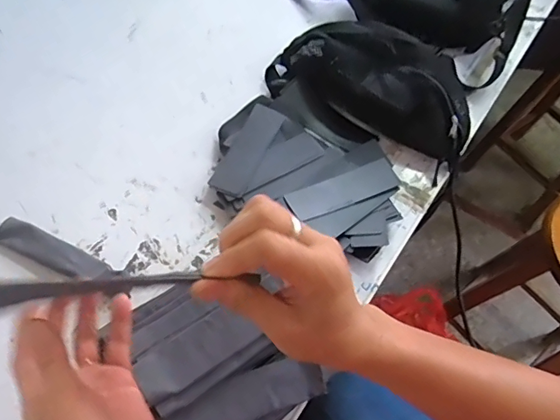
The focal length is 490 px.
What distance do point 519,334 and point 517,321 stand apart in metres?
0.048

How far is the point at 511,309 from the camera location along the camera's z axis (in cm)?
139.9

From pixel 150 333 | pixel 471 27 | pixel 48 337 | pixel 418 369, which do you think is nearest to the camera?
pixel 48 337

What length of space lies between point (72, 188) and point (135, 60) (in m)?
0.236

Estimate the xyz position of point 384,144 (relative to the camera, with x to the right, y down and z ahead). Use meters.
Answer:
(0.145, -0.091, 0.697)

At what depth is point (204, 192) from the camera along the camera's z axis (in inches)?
24.63

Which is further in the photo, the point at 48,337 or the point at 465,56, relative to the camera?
the point at 465,56

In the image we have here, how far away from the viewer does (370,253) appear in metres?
0.592

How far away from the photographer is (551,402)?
35.1cm

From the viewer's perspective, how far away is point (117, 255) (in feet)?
1.897

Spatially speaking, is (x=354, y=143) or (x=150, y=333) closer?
(x=150, y=333)

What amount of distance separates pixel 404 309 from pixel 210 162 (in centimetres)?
70.6

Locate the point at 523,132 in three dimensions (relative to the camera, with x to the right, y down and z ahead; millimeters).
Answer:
(860, -270, 1798)

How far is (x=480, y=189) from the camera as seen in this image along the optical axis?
5.719ft

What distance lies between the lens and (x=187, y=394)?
0.434 m

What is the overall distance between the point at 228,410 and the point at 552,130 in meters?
1.610

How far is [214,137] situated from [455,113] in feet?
1.056

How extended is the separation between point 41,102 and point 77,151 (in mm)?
106

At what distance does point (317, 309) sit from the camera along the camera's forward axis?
0.286 meters

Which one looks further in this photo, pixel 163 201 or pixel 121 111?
pixel 121 111

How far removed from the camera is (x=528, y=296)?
4.415ft

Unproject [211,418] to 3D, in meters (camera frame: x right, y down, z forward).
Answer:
(-0.064, 0.195, 0.440)

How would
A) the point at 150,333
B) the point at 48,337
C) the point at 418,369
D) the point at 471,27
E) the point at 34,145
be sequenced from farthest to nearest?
the point at 471,27
the point at 34,145
the point at 150,333
the point at 418,369
the point at 48,337
